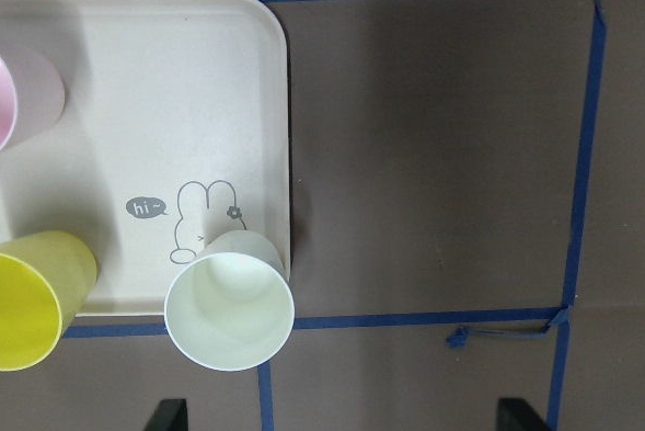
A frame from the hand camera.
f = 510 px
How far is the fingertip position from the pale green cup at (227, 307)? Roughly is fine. My estimate: 22 cm.
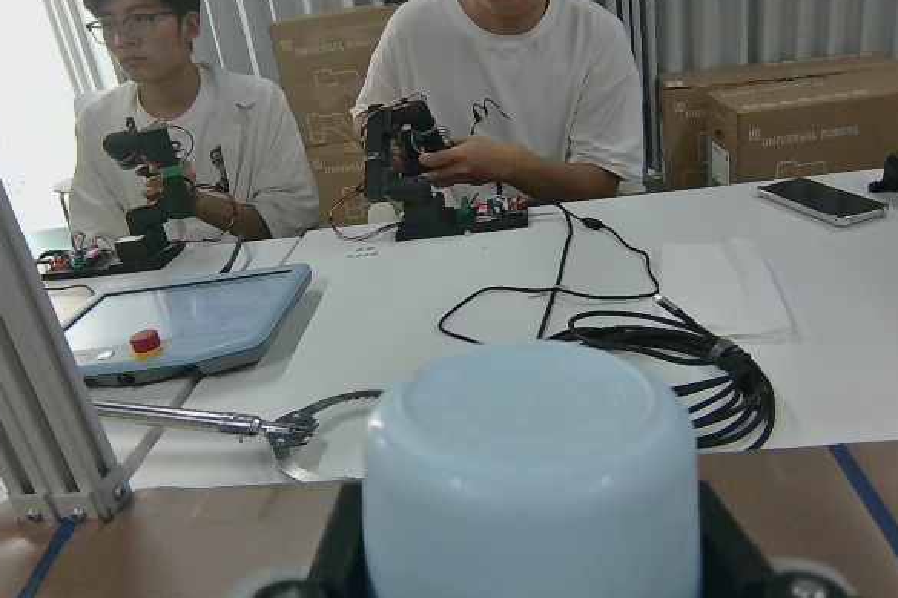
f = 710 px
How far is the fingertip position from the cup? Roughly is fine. My estimate: 6 cm.
